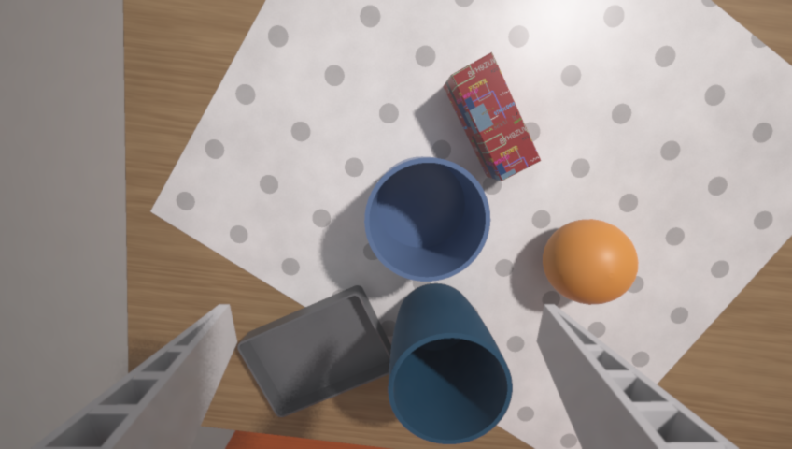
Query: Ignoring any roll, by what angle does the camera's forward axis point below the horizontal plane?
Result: 79°
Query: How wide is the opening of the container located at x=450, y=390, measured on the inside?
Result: 7.3cm
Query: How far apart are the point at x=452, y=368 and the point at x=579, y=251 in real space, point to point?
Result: 14.1cm
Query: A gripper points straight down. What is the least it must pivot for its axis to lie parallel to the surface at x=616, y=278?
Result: 81°
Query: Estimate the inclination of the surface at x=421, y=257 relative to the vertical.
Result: 1°
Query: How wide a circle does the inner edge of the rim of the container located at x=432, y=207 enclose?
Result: 7.5cm
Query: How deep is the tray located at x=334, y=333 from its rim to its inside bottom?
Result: 1.8cm
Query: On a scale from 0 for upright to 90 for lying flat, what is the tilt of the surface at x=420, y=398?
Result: 2°
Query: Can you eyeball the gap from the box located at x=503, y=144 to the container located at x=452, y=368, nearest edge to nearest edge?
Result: 9.6cm
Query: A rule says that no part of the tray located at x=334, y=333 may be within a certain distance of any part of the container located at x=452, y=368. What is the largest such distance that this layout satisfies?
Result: 1.1cm
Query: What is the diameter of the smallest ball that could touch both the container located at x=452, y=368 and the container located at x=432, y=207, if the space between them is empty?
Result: 2.6cm
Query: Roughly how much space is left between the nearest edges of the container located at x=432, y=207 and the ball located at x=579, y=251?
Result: 6.4cm
